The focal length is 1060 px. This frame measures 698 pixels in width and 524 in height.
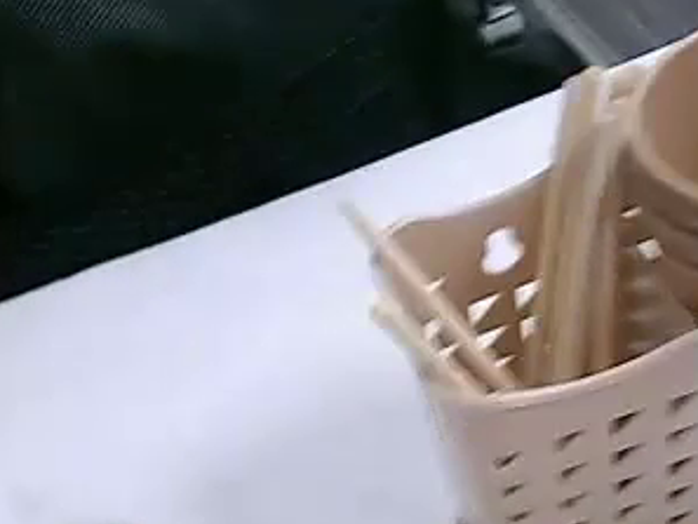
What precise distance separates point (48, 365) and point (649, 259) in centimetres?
34.2

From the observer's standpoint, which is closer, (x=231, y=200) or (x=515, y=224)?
(x=515, y=224)

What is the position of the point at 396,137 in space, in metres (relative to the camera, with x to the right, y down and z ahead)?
(0.037, -0.102, 0.906)

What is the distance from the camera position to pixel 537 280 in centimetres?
34.7

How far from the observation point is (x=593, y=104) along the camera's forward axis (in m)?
0.298

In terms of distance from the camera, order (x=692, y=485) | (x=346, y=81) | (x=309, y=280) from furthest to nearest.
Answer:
(x=346, y=81), (x=309, y=280), (x=692, y=485)

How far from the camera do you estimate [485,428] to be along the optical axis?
0.903ft

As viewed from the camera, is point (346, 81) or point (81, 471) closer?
point (81, 471)

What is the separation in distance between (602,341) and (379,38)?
0.537 meters

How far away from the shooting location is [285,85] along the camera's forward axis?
2.687 ft

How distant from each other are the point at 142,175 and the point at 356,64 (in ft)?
0.602

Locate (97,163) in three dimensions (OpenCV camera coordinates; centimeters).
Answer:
(-19.0, -7.6, 80.0)

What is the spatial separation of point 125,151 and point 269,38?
0.134 metres

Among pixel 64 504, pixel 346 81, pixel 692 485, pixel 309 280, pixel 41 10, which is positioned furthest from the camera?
pixel 346 81

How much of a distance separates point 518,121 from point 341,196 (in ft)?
0.329

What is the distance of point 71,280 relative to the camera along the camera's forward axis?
0.586 metres

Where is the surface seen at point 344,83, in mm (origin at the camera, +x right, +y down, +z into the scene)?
(-5, -137, 843)

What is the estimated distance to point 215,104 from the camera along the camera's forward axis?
0.801m

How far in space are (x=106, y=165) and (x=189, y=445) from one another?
37.6 centimetres

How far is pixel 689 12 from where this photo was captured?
1959 mm

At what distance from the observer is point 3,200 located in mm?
806

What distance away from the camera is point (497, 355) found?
36.2cm
